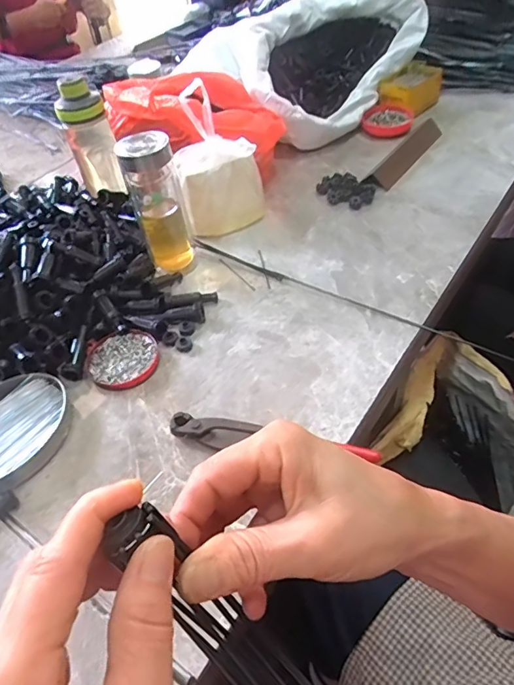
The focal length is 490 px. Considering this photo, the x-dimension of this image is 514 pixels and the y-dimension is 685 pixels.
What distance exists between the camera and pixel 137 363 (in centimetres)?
55.7

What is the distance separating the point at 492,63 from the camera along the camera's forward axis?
948mm

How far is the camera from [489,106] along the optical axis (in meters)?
0.938

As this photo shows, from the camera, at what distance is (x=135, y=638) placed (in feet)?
0.542

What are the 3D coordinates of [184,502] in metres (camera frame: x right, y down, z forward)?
(-0.032, 0.072, 0.219)

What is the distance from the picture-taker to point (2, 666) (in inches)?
5.64

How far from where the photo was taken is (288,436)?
0.754 feet

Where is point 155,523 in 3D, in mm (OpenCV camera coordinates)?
(-39, 70, 189)

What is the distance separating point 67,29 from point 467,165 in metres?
1.372

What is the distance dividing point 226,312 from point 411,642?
1.321 ft

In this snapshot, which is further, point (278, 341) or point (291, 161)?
point (291, 161)

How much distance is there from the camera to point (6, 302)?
1.885ft

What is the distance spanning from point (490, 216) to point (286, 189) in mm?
312

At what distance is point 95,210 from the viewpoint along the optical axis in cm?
73.9

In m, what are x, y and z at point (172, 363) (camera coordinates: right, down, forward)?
(-0.096, 0.023, 0.557)

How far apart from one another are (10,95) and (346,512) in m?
1.254

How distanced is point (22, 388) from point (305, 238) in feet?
1.362

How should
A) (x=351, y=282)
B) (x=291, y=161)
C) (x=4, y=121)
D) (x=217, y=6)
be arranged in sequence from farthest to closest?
1. (x=217, y=6)
2. (x=4, y=121)
3. (x=291, y=161)
4. (x=351, y=282)

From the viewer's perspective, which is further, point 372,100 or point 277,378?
point 372,100

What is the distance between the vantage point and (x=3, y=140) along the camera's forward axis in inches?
40.16

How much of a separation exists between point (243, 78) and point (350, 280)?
463 millimetres

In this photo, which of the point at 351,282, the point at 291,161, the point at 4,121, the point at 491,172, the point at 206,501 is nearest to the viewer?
the point at 206,501

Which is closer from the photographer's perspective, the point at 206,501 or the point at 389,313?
the point at 206,501
